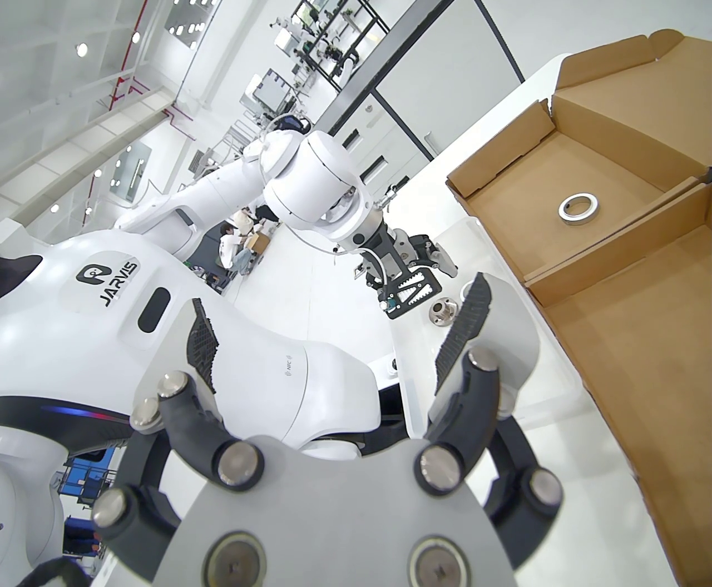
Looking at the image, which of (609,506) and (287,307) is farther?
(287,307)

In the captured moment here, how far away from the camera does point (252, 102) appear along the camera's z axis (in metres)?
4.619

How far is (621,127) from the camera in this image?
332 millimetres

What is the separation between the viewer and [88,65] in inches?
153.20

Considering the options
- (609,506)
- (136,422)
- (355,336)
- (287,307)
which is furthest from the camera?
(287,307)

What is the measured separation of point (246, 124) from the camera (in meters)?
4.908

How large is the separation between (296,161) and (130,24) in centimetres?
653.9

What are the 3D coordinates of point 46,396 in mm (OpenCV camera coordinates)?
(-296, 113, 254)

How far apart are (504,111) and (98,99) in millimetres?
6689

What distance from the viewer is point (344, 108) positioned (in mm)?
889

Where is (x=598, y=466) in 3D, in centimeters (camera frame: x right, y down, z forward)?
(27.8, 19.5, 25.7)

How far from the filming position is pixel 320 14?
3.453 meters

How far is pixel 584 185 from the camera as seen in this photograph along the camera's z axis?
397 millimetres

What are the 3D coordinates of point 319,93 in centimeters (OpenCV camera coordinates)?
(-32.6, -289.9, 396.2)

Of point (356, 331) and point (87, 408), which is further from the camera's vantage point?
point (356, 331)

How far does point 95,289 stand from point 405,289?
355mm

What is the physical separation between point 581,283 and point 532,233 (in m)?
0.130

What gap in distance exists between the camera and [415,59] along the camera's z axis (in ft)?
2.508

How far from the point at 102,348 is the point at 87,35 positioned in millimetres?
6030

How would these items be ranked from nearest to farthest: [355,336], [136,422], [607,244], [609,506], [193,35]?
[136,422] < [609,506] < [607,244] < [355,336] < [193,35]

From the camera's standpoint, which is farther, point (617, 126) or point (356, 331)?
point (356, 331)

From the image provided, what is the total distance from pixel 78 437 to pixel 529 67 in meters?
2.621

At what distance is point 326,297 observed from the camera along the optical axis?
2380 mm
